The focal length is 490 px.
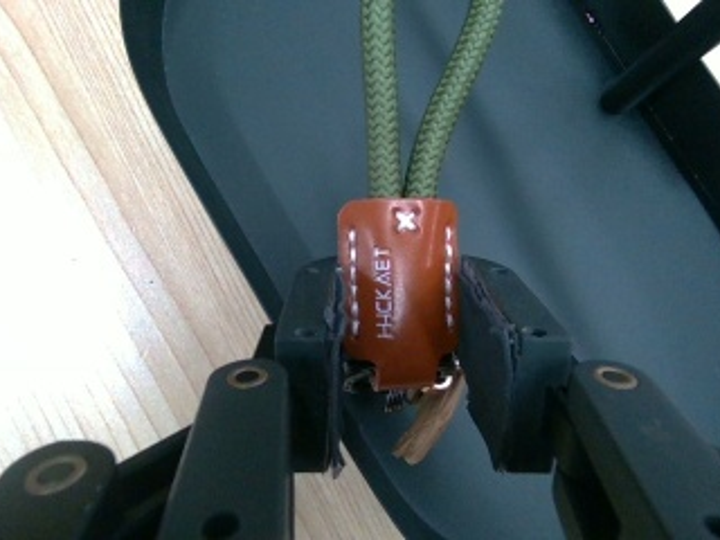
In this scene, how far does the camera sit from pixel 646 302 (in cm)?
17.3

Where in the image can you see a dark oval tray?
(604, 271)

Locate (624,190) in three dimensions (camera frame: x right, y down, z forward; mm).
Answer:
(95, -29, 175)

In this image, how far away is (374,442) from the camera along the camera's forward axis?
168 millimetres

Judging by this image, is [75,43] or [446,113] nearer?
[446,113]

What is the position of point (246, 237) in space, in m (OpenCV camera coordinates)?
(-0.042, -0.012, 0.181)

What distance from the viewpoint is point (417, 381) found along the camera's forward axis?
99 millimetres

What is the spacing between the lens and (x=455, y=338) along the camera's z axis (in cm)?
10.0

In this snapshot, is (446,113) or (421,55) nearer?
(446,113)

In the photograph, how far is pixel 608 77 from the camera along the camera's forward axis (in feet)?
0.58

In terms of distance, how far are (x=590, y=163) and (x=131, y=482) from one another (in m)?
0.17

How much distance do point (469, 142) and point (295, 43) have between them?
75 millimetres

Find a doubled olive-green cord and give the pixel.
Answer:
(444, 109)

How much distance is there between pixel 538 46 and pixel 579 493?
164 millimetres

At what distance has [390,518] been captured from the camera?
6.36 inches

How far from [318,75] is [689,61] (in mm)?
119

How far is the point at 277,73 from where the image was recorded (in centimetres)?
18.4

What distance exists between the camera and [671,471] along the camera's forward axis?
0.170 feet
